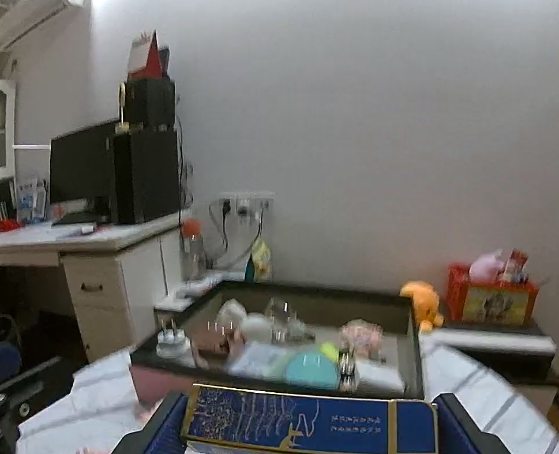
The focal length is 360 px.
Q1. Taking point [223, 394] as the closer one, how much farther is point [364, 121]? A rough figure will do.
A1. ~1.2 m

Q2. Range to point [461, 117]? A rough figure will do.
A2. ~1.2 m

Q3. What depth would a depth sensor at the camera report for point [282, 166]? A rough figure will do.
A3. ~1.4 m

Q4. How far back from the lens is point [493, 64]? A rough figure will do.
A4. ~1.1 m

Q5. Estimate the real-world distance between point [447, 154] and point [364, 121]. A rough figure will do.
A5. ~0.3 m

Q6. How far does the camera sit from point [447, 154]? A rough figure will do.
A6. ~1.2 m

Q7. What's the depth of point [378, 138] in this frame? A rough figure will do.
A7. ~1.3 m

